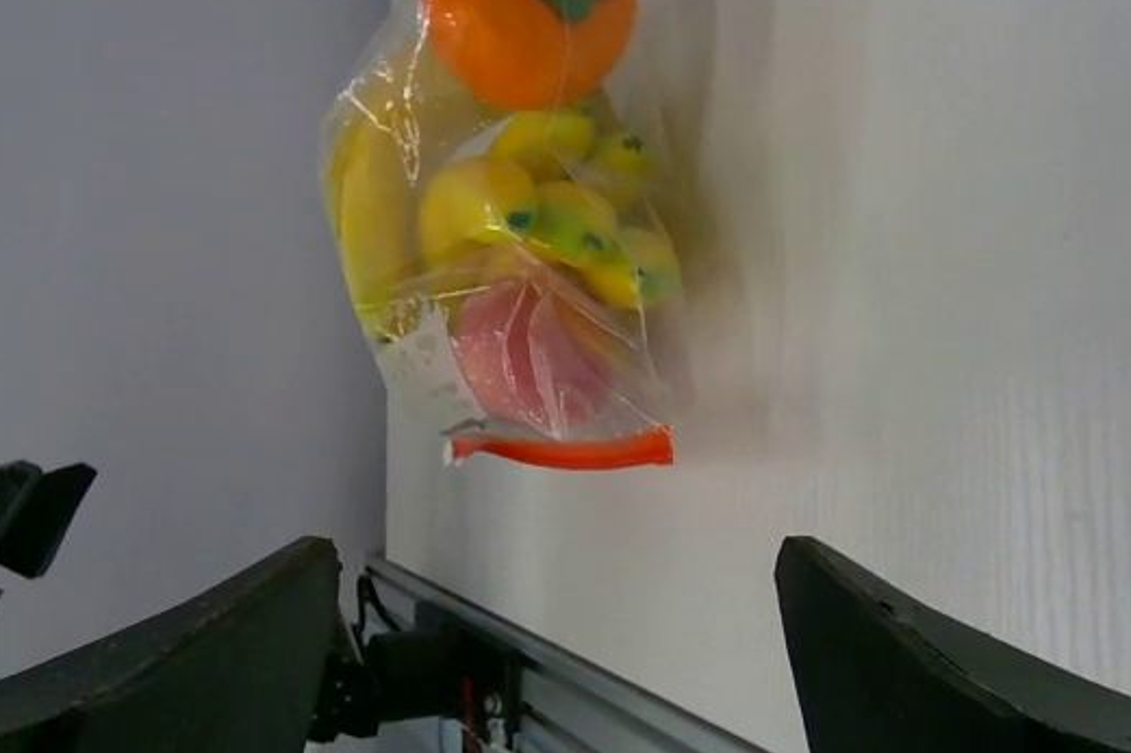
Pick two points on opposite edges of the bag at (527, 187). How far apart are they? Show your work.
Physical size ≈ 16.2 cm
Edges: (327, 211), (666, 171)
Size in the image = sqrt((666 - 327)^2 + (211 - 171)^2) = 341 px
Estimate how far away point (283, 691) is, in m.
0.119
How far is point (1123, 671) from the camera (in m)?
0.213
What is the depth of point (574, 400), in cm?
34.9
